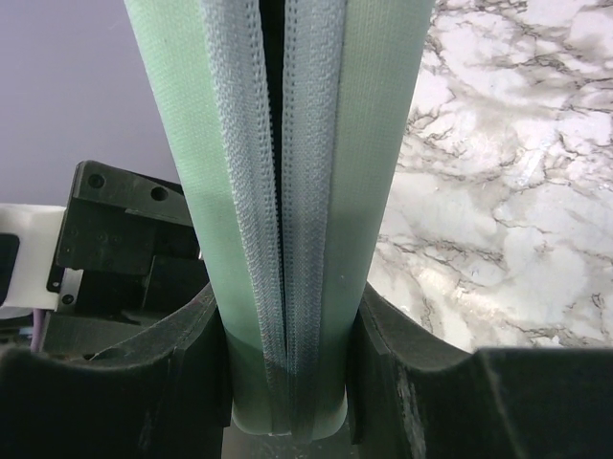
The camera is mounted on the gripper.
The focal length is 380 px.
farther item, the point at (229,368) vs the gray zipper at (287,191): The point at (229,368)
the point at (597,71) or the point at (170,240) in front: The point at (170,240)
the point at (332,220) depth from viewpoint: 7.7cm
